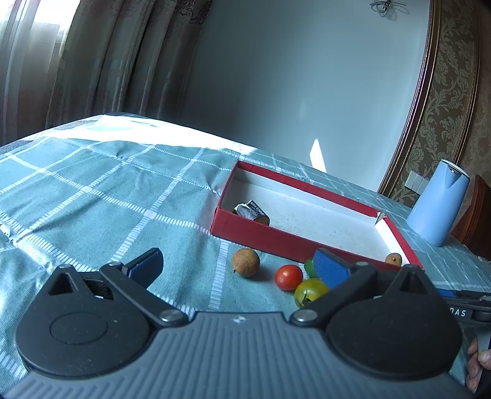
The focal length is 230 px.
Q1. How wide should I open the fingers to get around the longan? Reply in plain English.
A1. 2.6 cm

